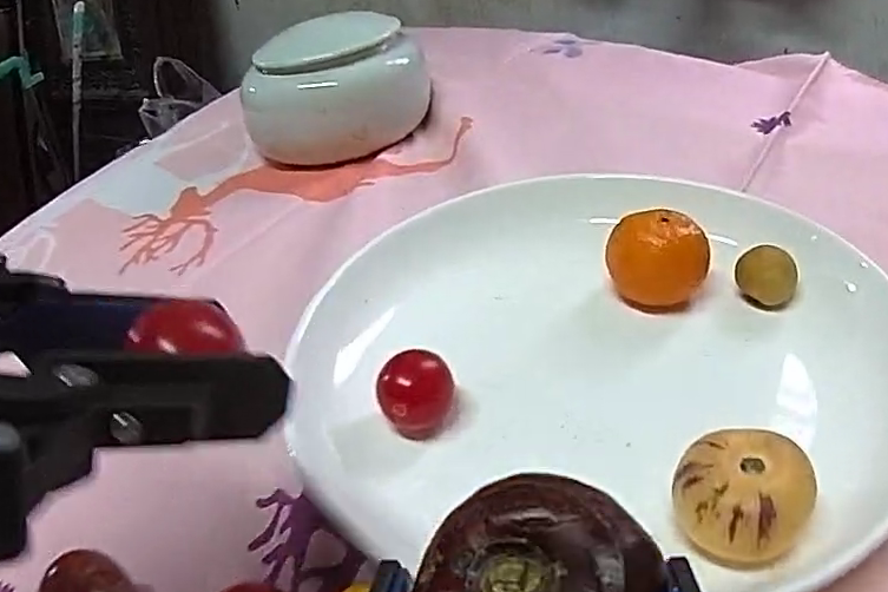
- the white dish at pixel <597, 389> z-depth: 29 cm
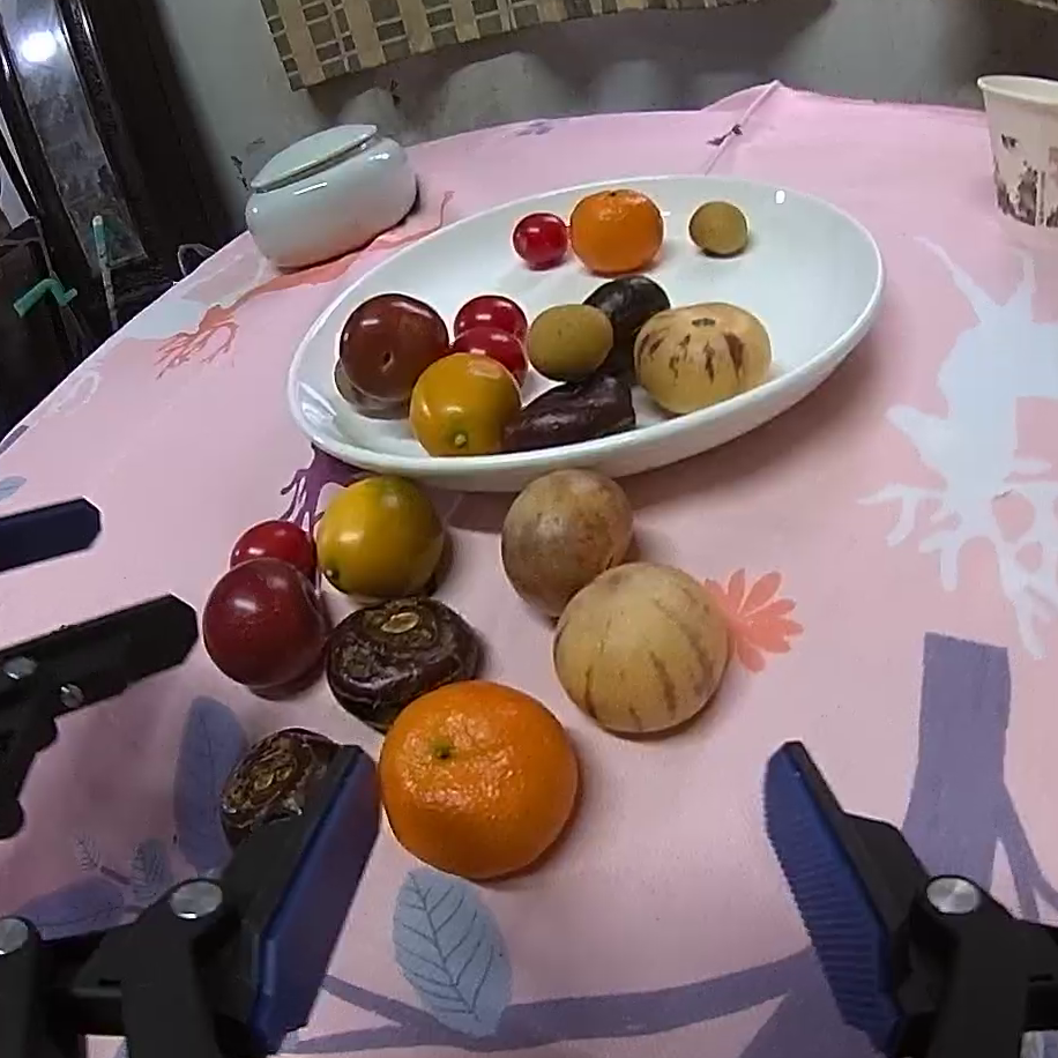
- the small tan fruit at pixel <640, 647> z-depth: 16 cm
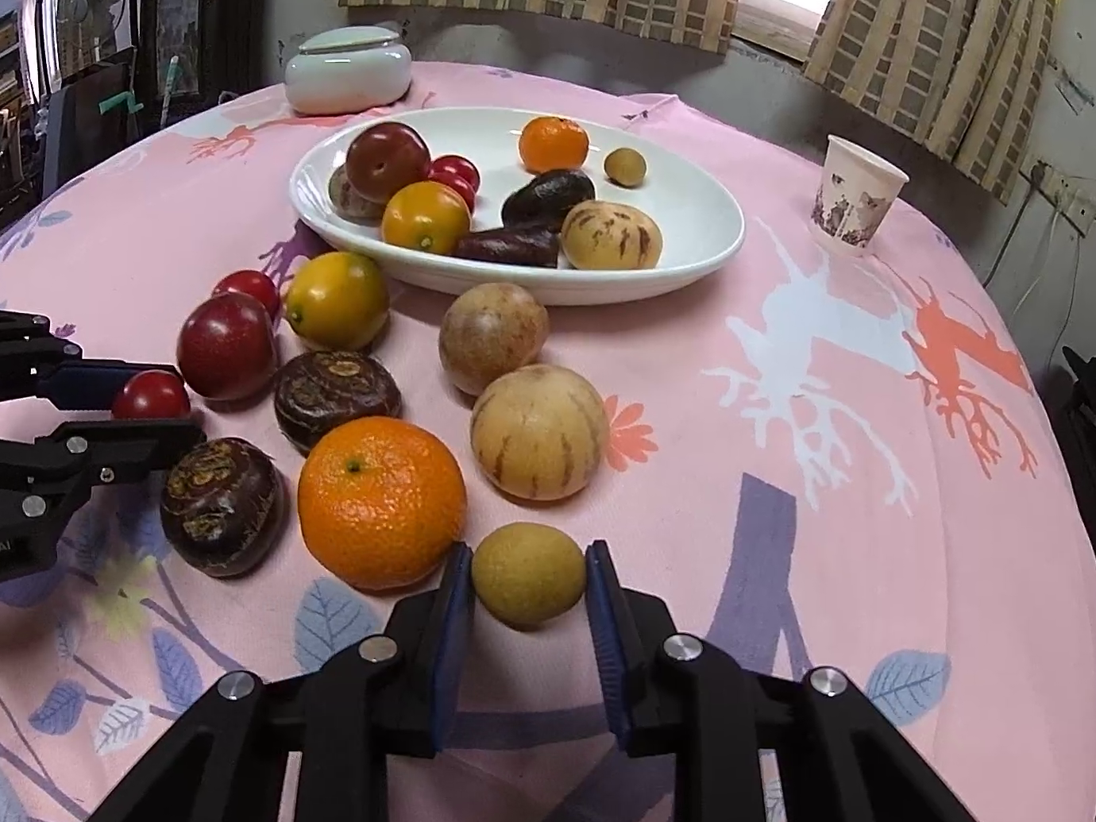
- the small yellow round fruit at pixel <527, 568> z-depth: 11 cm
